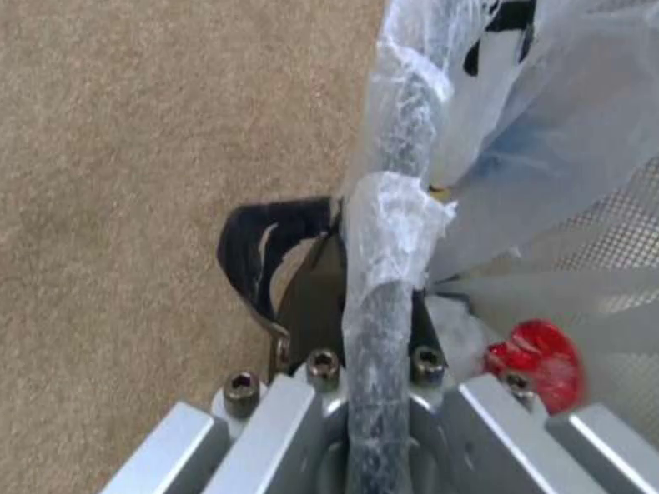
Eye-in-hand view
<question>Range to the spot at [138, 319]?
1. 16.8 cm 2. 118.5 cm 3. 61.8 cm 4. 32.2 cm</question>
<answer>4. 32.2 cm</answer>
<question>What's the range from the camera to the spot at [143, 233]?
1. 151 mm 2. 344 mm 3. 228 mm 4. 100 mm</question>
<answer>2. 344 mm</answer>
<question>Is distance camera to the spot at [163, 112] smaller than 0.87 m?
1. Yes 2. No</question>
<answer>1. Yes</answer>
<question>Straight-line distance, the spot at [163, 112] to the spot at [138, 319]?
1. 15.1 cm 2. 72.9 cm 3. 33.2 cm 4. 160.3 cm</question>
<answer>1. 15.1 cm</answer>
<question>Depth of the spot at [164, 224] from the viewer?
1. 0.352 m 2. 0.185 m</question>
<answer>1. 0.352 m</answer>
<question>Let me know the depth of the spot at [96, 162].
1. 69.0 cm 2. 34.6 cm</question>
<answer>2. 34.6 cm</answer>
